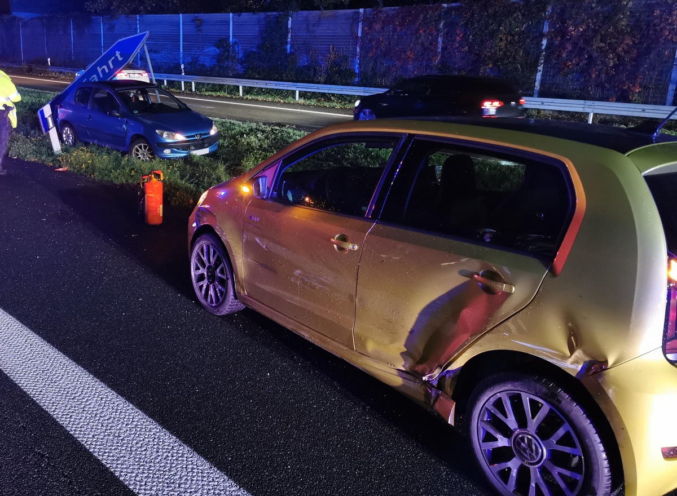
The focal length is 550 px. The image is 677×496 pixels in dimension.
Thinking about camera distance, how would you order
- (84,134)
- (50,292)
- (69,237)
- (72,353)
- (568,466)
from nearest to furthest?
(568,466) → (72,353) → (50,292) → (69,237) → (84,134)

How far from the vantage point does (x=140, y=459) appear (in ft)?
9.39

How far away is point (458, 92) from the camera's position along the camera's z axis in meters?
13.7

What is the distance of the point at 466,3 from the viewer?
22172 millimetres

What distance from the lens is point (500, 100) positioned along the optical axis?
42.3 ft

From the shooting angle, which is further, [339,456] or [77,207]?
[77,207]

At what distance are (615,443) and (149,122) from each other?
9376mm

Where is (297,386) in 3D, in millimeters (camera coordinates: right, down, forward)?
(-265, 900, 3551)

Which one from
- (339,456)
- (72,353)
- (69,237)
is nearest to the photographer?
(339,456)

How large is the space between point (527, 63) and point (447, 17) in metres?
4.27

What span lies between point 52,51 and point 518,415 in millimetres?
47815

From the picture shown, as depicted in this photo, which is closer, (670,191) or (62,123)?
(670,191)

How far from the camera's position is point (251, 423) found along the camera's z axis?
125 inches

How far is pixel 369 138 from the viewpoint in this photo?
327 cm

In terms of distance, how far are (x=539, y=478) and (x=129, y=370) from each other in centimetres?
263

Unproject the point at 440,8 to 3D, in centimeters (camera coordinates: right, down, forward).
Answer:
(429, -1006, 2298)

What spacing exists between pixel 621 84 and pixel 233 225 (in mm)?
19017

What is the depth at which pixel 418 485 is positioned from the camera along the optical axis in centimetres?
274

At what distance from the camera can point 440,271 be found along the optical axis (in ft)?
8.95

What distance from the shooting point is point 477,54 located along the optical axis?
2238cm

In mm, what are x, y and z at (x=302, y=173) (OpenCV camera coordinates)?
(-274, -559, 4137)

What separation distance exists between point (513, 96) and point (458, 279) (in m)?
11.7
